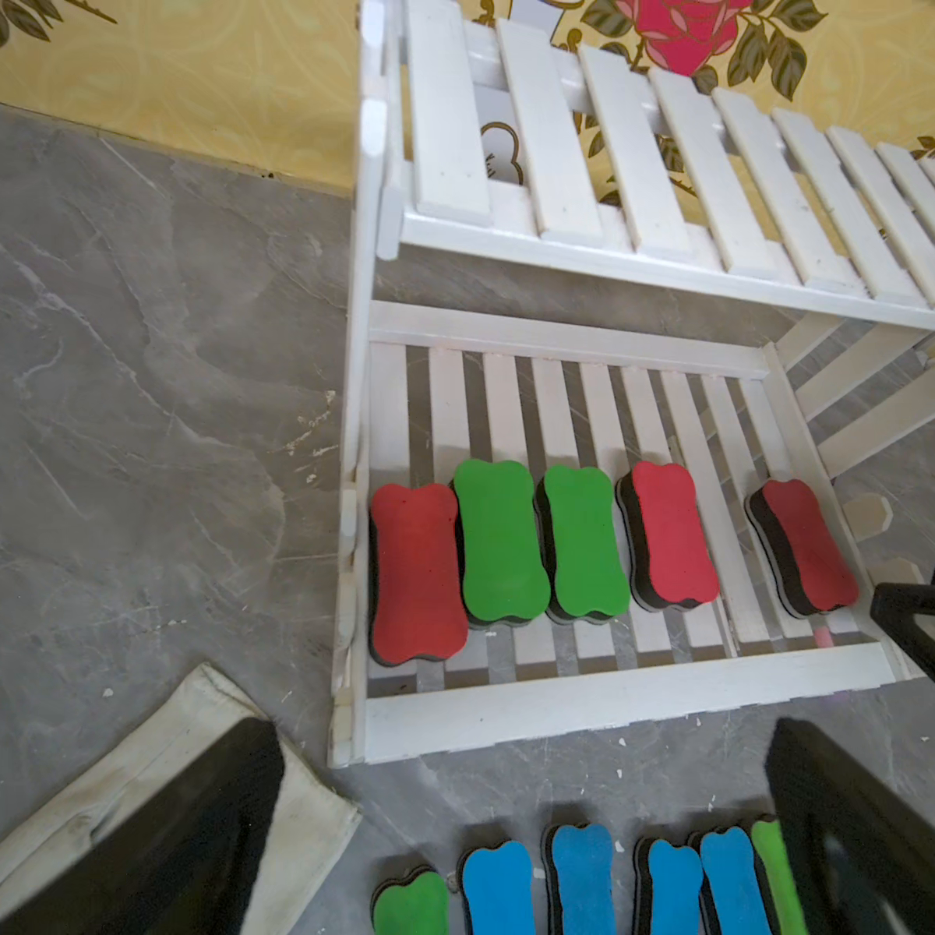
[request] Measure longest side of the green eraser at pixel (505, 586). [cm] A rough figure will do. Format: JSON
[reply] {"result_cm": 7}
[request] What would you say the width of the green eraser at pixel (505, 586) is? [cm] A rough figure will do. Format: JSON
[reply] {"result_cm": 3}
